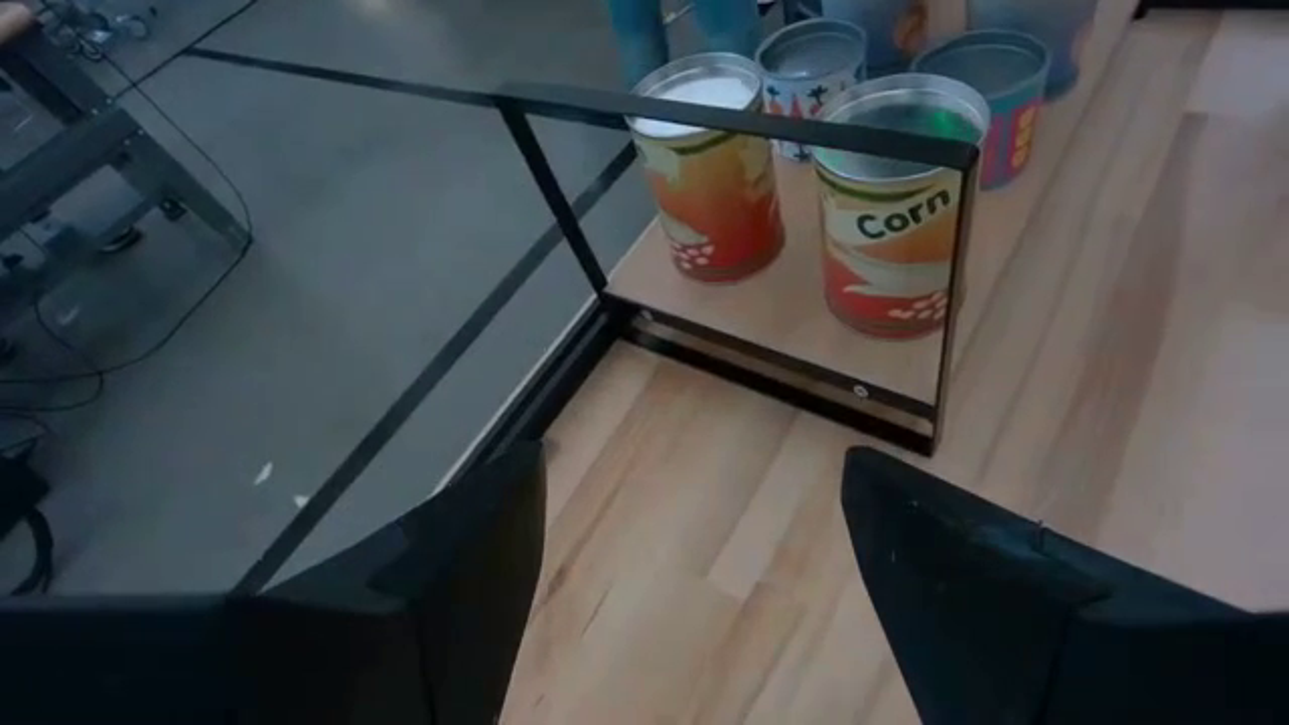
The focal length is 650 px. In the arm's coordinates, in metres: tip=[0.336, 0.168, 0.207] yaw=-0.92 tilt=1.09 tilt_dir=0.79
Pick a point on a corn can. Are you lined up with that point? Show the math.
Corn can: at (891, 228)
Going straight down, the gripper lands: below the image
Error right in the image: about 0.067 m
Error up in the image: about 0.155 m
Image right, in the arm's axes = (cos(yaw), sin(yaw)) = (cos(-0.92), sin(-0.92)) = (0.606, -0.796)
Image up, in the arm's axes = (-sin(yaw), cos(yaw)) = (0.796, 0.606)
Move = error right * image right + error up * image up = 0.067 * (0.606, -0.796) + 0.155 * (0.796, 0.606) = (0.164, 0.041) m
New position = tip + move = (0.336, 0.168) + (0.164, 0.041) = (0.500, 0.209) m
Length of the move = sqrt(0.164^2 + 0.041^2) = 0.169 m
Lined up (within 0.02 m)? 0.169 >= 0.02, so no
